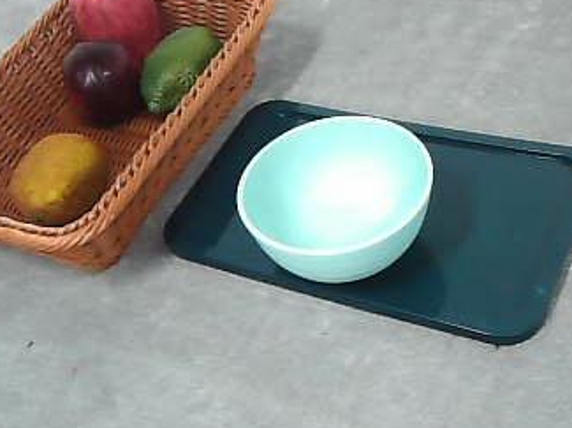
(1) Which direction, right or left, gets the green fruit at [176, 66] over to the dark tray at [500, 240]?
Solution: right
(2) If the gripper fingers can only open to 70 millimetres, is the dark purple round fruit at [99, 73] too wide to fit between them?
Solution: no
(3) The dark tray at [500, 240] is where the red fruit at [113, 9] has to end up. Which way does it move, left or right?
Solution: right
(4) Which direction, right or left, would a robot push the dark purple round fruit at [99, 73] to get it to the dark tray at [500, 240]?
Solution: right
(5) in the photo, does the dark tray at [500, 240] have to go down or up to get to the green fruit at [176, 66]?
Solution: up
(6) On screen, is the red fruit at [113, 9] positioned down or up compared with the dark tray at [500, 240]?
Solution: up
